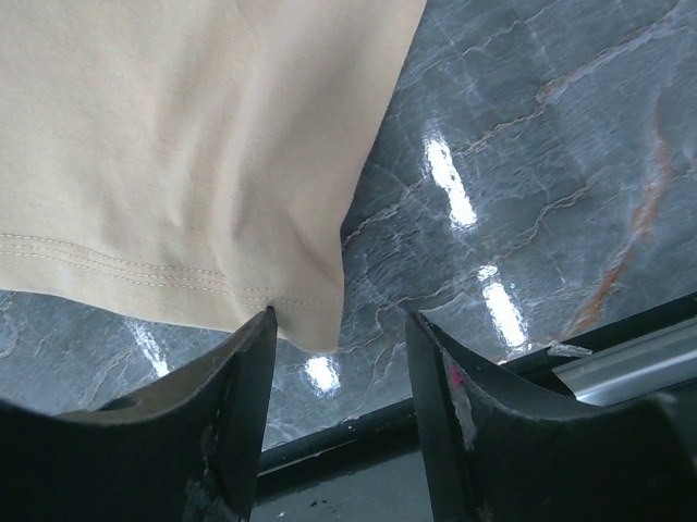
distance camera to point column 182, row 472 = 6.3 cm
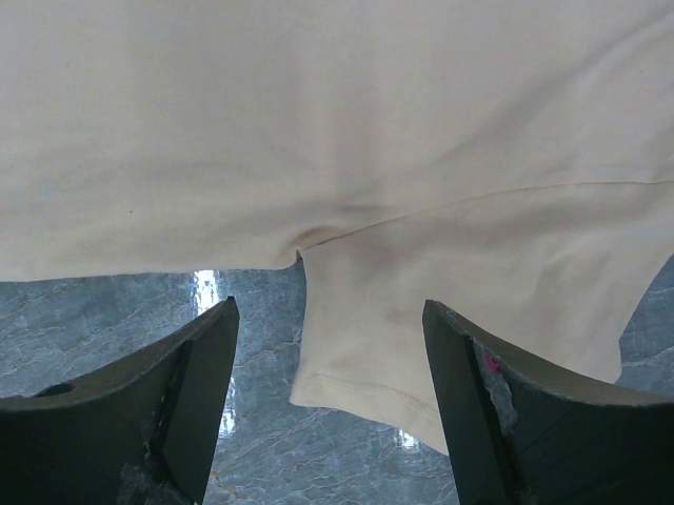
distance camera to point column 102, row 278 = 23.3 cm
